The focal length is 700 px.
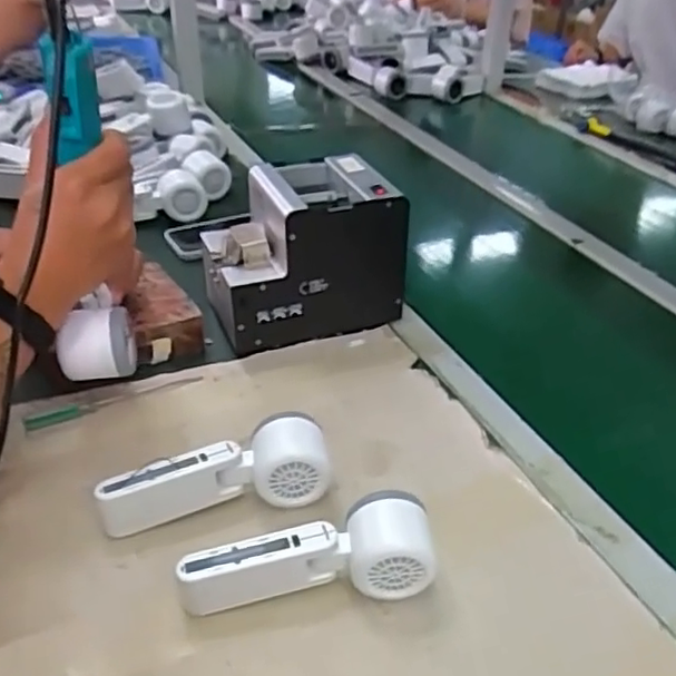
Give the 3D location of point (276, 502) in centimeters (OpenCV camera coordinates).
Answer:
(-4.6, 12.4, 52.0)

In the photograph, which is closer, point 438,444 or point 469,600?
point 469,600

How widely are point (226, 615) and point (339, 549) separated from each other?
0.277 ft

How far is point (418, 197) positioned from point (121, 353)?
1019mm

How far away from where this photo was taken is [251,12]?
187.5cm

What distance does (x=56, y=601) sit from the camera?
45.6 centimetres

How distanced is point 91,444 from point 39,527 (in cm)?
8.4

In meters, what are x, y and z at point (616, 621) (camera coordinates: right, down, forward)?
(0.186, 0.189, 0.438)

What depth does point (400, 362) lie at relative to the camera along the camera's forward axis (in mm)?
678

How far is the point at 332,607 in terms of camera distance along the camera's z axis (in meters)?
0.456

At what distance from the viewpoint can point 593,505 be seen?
1.729 ft

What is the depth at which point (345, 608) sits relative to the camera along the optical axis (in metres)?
0.456

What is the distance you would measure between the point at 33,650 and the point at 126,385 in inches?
10.23

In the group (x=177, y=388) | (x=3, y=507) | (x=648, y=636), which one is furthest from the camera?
(x=177, y=388)

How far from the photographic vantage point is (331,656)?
42.2 centimetres

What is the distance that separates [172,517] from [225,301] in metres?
0.239

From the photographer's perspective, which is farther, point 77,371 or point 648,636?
point 77,371

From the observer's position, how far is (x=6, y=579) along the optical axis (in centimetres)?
47.5

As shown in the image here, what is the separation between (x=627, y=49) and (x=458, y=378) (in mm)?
1351

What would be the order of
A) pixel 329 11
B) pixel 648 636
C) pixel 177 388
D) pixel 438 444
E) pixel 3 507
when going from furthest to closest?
pixel 329 11 > pixel 177 388 > pixel 438 444 > pixel 3 507 > pixel 648 636

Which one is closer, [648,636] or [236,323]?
[648,636]

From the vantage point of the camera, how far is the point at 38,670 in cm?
41.7

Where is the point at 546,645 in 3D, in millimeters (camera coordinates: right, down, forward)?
(134, 199, 426)
